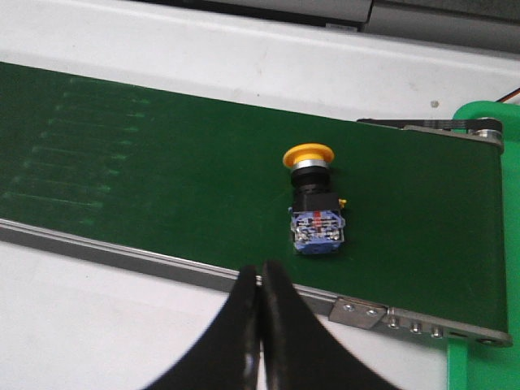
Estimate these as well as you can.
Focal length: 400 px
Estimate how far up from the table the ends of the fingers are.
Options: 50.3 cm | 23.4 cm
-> 23.4 cm
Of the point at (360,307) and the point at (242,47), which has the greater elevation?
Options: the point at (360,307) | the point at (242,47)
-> the point at (360,307)
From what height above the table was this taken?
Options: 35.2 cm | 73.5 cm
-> 35.2 cm
